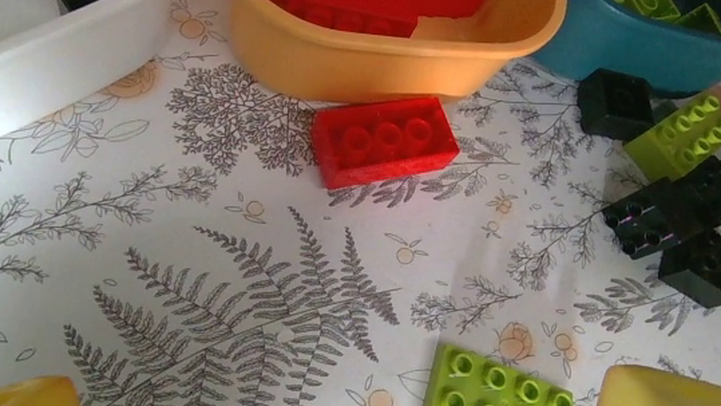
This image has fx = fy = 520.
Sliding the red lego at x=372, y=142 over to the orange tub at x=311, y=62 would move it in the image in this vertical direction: up.
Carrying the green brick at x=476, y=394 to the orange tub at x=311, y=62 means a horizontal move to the left in the frame.
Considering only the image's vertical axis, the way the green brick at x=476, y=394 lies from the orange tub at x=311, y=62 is down.
